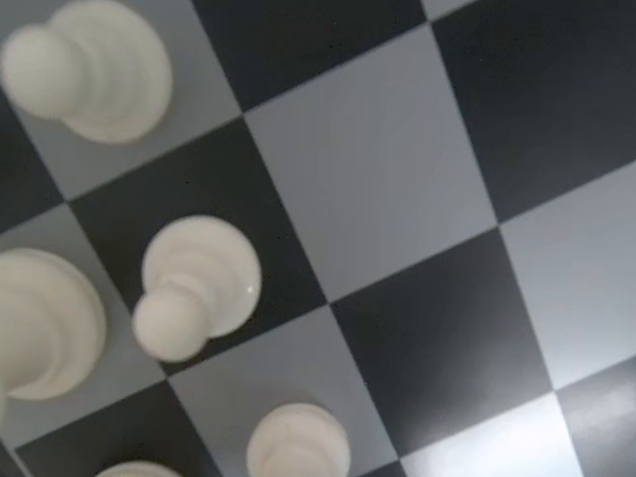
Prompt: What's the depth of the surface at <554, 264> in this frame?
Response: 95 mm

Prompt: how far the surface at <554, 264> from the surface at <237, 300>
Response: 47 mm

Prompt: The surface at <512, 394> is how far from the camera?
Response: 99 mm

Prompt: How much distance separates the camera from the surface at <436, 267>?
Response: 96 mm

Prompt: 60 mm: is the surface at <237, 300> farther than that from the camera?
Response: yep

Prompt: Looking at this photo, what's the depth of the surface at <276, 307>?
Response: 98 mm

